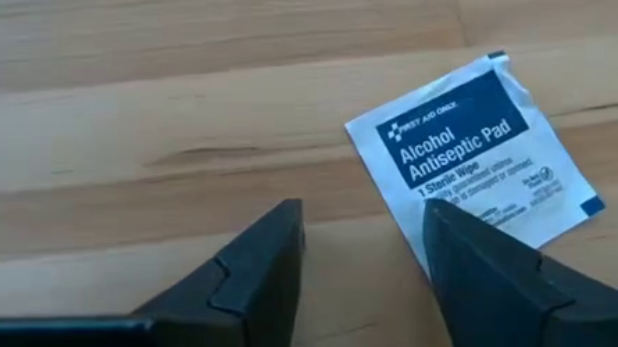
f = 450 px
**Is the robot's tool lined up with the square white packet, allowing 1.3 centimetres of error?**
no

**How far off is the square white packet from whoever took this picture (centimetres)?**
11.7 centimetres

